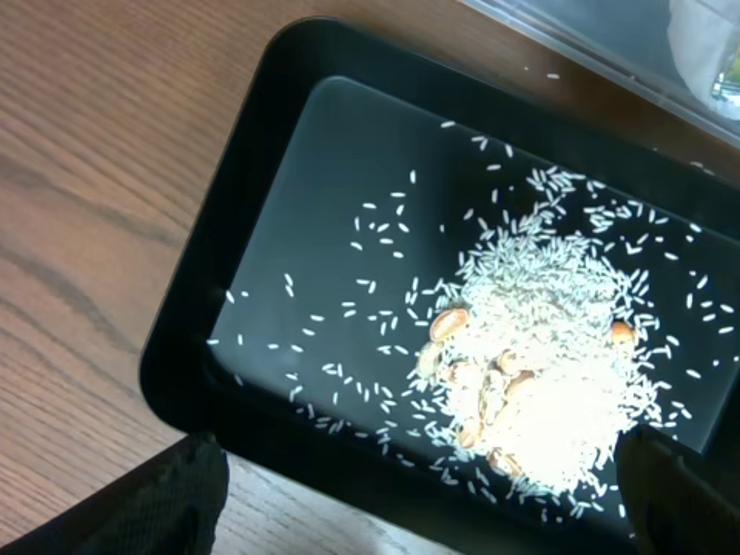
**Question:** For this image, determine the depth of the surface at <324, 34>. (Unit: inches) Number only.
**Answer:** 8.6

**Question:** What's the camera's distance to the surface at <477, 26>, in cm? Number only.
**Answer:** 24.3

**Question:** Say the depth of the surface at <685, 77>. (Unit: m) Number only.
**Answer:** 0.212

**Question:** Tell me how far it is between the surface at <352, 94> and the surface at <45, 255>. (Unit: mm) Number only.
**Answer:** 180

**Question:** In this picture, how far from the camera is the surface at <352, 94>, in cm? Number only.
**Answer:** 24.9

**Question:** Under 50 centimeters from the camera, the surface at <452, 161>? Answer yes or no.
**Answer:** yes

